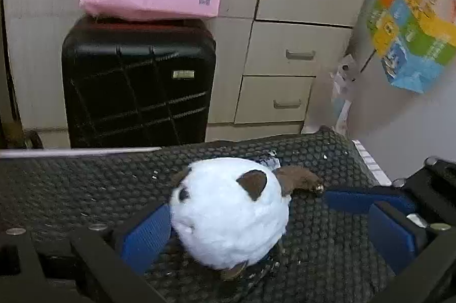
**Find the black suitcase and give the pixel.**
139,85

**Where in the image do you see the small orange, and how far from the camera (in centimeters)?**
Not in view

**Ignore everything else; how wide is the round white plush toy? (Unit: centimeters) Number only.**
7.3

